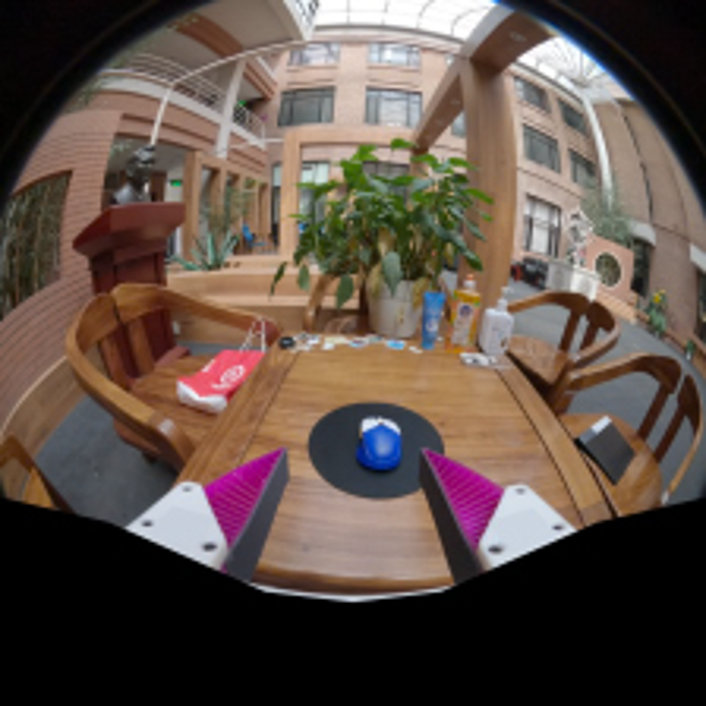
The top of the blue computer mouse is 4.7 cm above the table.
